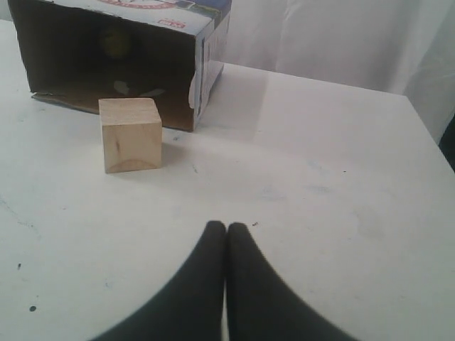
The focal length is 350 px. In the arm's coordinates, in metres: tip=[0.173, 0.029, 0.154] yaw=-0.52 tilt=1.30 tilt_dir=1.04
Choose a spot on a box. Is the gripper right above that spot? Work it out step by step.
Box: pixel (210, 57)
Where the gripper would land: below the picture
Gap right in the picture ≈ -0.015 m
Gap up in the picture ≈ 0.405 m
Picture right, in the arm's axes = (cos(yaw), sin(yaw)) = (cos(-0.52), sin(-0.52)) = (0.868, -0.497)
Picture up, in the arm's axes = (-sin(yaw), cos(yaw)) = (0.497, 0.868)
Move = gap right · picture right + gap up · picture up = -0.015 · (0.868, -0.497) + 0.405 · (0.497, 0.868) = (0.188, 0.359) m
Target = tip + move = (0.173, 0.029) + (0.188, 0.359) = (0.361, 0.388) m
Length of the move = √(0.188² + 0.359²) = 0.405 m
Lined up (within 0.02 m)? 0.405 ≥ 0.02, so no
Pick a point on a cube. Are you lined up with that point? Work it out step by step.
Cube: pixel (129, 134)
Where the gripper would land: below the picture
Gap right in the picture ≈ -0.090 m
Gap up in the picture ≈ 0.231 m
Picture right, in the arm's axes = (cos(yaw), sin(yaw)) = (cos(-0.52), sin(-0.52)) = (0.868, -0.497)
Picture up, in the arm's axes = (-sin(yaw), cos(yaw)) = (0.497, 0.868)
Move = gap right · picture right + gap up · picture up = -0.090 · (0.868, -0.497) + 0.231 · (0.497, 0.868) = (0.037, 0.245) m
Target = tip + move = (0.173, 0.029) + (0.037, 0.245) = (0.210, 0.274) m
Length of the move = √(0.037² + 0.245²) = 0.248 m
Lined up (within 0.02 m)? 0.248 ≥ 0.02, so no
